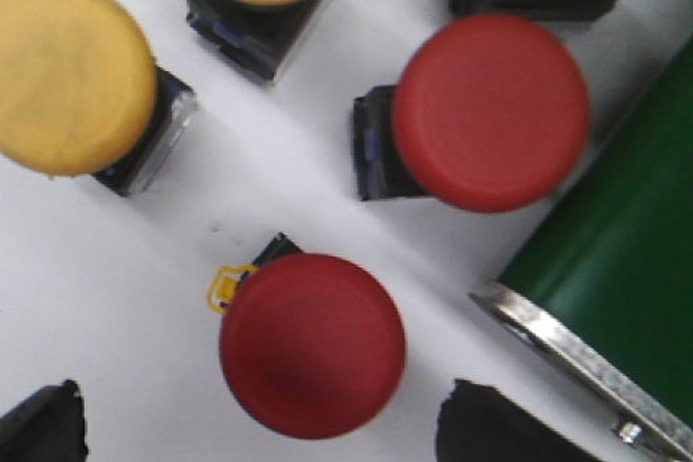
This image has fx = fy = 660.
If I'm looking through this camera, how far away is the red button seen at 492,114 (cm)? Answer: Roughly 12.8 cm from the viewpoint.
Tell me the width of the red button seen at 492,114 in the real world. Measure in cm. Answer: Around 3.7 cm across.
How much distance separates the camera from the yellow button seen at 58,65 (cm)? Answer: Estimated at 12.8 cm.
